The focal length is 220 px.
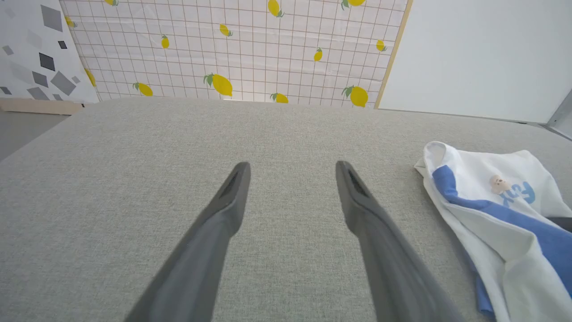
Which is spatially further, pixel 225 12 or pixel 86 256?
pixel 225 12

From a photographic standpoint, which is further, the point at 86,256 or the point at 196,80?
the point at 196,80

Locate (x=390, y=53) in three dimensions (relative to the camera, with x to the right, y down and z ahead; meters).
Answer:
(0.420, -0.393, 0.851)

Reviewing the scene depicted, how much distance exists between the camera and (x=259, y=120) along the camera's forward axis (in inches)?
14.60

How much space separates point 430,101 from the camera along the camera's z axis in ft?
3.728

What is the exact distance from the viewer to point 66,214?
0.670ft

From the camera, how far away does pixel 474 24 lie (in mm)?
917

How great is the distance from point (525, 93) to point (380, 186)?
1490mm

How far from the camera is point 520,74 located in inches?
40.89

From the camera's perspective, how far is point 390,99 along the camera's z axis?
44.51 inches

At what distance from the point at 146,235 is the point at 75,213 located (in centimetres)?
8.3

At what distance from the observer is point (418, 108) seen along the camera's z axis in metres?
1.164

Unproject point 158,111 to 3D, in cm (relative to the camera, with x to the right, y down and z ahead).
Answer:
(-22.2, -7.3, 38.4)

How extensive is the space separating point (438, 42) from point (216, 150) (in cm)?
114.8

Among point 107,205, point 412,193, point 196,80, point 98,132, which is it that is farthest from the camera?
point 196,80

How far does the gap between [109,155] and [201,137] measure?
0.117 meters

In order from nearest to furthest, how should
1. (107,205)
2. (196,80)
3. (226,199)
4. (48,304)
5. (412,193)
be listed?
(226,199)
(48,304)
(107,205)
(412,193)
(196,80)

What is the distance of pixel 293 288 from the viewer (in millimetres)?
170

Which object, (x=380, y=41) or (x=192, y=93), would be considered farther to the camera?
(x=192, y=93)

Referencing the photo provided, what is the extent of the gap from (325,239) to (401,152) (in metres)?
0.195

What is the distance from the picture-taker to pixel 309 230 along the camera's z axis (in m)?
0.209

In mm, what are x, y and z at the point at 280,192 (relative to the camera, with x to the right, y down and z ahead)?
(-5, 44, 242)

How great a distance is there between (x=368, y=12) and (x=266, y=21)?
368 millimetres
